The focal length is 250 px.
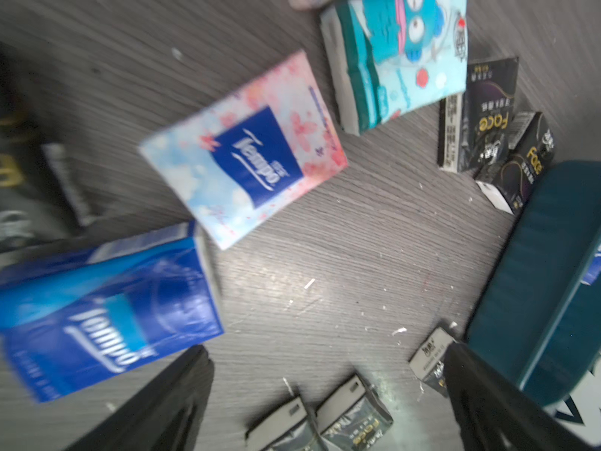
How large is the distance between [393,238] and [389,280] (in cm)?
3.5

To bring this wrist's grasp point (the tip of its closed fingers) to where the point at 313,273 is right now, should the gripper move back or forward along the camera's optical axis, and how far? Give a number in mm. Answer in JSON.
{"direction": "forward", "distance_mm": 76}

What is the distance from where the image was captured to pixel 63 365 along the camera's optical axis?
111mm

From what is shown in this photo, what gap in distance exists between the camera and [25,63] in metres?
0.099

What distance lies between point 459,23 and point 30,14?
0.585ft

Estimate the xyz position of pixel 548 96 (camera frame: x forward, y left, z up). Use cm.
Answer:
(19.8, -21.7, 10.5)

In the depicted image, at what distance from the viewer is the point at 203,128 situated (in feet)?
0.325

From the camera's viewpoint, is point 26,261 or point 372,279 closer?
point 26,261

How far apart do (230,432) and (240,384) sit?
4.2 centimetres

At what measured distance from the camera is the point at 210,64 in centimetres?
11.6

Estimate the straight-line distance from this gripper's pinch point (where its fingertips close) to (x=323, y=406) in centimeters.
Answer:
15.3

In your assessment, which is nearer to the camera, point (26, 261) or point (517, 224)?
point (26, 261)

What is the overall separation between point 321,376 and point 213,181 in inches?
6.93

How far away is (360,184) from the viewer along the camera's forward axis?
16.3cm

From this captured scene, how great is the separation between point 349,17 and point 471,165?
4.76 inches

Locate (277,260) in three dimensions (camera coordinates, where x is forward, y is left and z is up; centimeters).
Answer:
(16.0, 1.4, -2.0)

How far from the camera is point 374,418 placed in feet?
0.703

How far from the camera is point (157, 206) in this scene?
12.9 cm

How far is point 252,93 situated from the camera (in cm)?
10.0

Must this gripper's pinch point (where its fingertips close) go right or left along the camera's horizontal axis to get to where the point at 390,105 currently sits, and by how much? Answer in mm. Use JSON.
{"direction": "right", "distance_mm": 36}

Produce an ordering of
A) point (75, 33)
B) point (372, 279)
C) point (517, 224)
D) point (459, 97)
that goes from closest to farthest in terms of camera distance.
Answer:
point (75, 33) → point (459, 97) → point (372, 279) → point (517, 224)

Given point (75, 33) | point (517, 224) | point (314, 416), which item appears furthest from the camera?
point (517, 224)

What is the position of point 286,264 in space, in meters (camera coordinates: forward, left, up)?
(0.163, 0.008, -0.023)

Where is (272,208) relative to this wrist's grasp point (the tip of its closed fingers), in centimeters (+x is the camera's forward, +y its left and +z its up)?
(2.3, 2.1, 5.5)

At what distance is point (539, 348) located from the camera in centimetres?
19.2

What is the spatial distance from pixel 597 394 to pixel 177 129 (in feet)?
2.944

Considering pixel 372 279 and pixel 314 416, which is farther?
pixel 314 416
